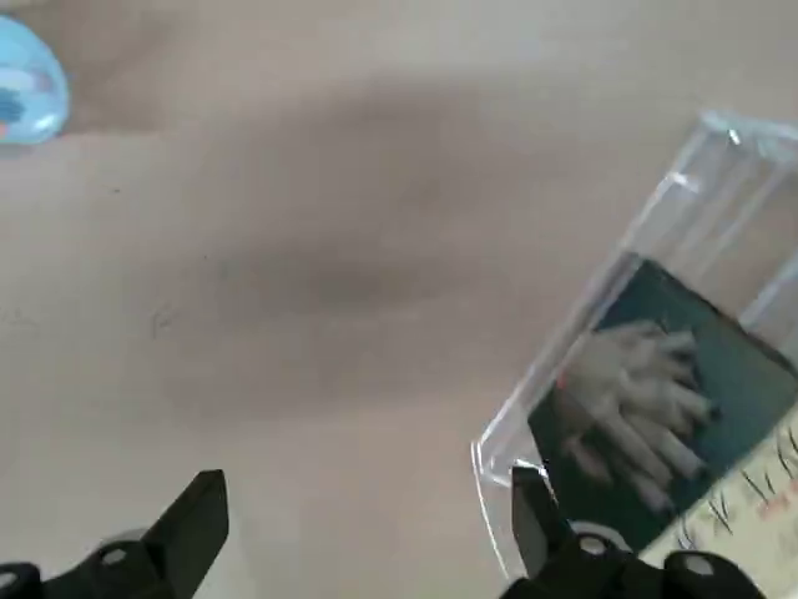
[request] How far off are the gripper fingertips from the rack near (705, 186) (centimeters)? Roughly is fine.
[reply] 30 centimeters
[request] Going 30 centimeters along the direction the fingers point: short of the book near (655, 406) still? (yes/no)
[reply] No
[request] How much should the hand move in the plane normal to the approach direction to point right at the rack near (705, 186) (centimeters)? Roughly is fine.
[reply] Right: 21 centimeters; up: 11 centimeters
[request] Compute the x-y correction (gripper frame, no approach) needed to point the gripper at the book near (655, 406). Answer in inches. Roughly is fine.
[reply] Right: 6 inches; down: 1 inch
